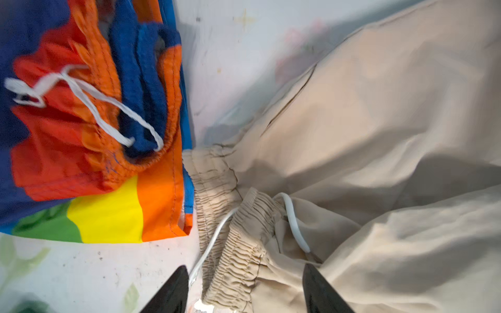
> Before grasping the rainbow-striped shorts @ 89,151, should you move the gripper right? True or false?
false
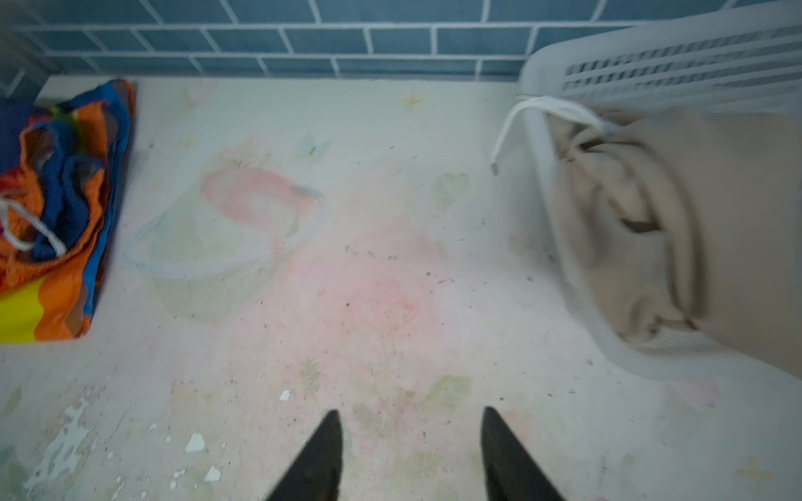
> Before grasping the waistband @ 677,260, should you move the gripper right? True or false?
true
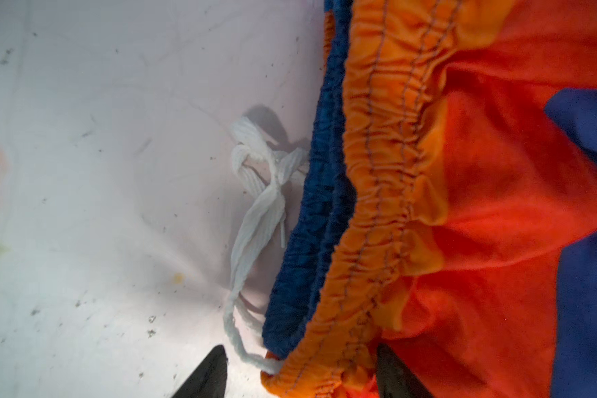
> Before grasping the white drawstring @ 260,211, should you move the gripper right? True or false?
false
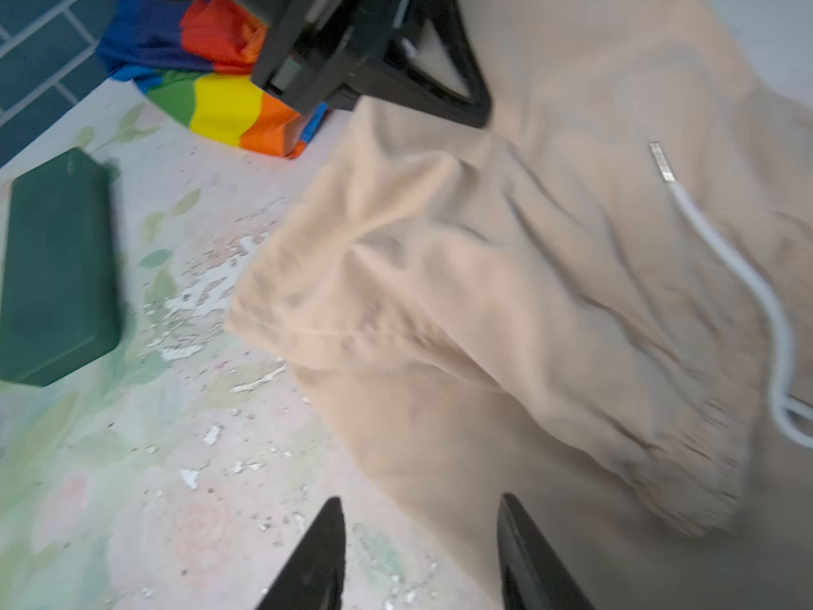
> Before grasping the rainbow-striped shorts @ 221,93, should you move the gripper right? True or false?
false
